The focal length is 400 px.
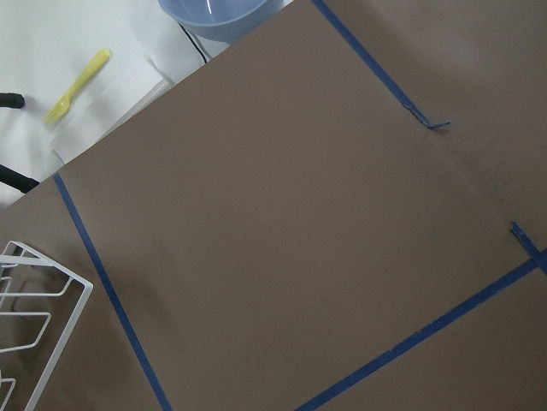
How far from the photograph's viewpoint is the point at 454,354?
1.237 ft

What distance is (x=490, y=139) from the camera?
1.341ft

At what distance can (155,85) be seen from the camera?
626 mm

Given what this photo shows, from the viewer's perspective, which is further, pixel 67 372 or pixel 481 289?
pixel 67 372

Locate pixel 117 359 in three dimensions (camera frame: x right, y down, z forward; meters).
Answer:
(-0.177, 0.171, 0.449)

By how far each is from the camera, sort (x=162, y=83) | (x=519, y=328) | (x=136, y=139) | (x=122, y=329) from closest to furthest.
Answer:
(x=519, y=328) < (x=122, y=329) < (x=136, y=139) < (x=162, y=83)

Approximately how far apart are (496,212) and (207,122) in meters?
0.33

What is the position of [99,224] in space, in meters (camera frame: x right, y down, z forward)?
(-0.214, 0.021, 0.489)

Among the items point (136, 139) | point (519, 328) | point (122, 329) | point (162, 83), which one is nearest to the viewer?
point (519, 328)

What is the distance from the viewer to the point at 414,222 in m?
0.41

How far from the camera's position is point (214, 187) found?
465 millimetres

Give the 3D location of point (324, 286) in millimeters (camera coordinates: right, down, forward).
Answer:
(53, 82, 416)

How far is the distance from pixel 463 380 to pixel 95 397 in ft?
1.28

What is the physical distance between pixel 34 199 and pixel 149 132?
179 millimetres

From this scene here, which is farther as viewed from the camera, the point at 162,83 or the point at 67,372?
the point at 162,83

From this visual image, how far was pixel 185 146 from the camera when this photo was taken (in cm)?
48.4

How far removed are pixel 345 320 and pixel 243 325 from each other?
0.357ft

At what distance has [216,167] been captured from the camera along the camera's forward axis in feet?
1.54

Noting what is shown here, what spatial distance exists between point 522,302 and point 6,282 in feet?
1.92

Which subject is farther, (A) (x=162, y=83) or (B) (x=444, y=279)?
(A) (x=162, y=83)

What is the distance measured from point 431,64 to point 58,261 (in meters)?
0.50

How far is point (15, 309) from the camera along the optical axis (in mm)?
489

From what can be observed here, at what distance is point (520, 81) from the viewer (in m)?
0.41
